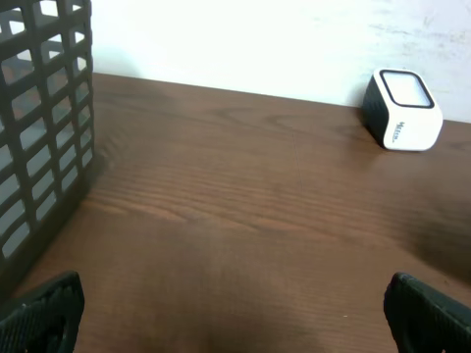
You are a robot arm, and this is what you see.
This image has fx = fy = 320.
Query: How far must the fingertips go to be at the labelled container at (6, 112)?
Result: 17.3cm
